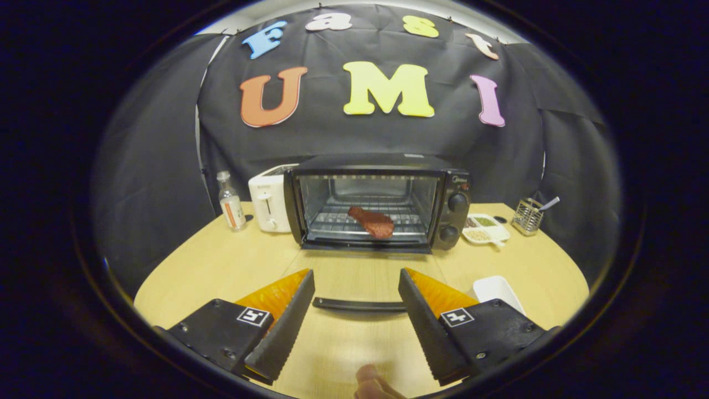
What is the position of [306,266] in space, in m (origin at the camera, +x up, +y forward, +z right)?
(-0.141, 0.310, -0.102)

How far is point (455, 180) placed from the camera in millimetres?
269

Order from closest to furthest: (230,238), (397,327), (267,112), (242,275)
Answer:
(397,327), (242,275), (230,238), (267,112)

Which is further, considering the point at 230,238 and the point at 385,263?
the point at 230,238

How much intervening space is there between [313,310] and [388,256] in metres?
0.188

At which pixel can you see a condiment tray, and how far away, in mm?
[487, 228], 387 mm

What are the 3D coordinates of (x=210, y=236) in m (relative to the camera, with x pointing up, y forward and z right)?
(-0.121, 0.391, -0.460)

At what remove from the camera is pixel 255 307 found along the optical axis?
0.073 metres

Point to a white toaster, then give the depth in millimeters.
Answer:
(268, 201), 387 millimeters

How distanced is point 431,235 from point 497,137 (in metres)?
0.702

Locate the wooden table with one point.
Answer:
(211, 266)

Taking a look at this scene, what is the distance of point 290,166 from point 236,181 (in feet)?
1.163

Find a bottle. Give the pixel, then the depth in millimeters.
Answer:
(231,201), 399 millimeters

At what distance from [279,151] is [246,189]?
10.43 inches

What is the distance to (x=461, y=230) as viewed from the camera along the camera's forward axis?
30.6cm

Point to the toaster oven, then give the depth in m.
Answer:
(376, 201), 0.519 m

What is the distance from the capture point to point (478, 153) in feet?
2.058

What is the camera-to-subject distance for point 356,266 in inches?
12.23

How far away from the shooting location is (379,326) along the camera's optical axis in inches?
7.17

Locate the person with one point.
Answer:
[369,379]

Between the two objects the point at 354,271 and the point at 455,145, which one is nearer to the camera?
the point at 354,271

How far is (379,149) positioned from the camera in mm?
656

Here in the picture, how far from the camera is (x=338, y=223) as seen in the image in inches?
15.73
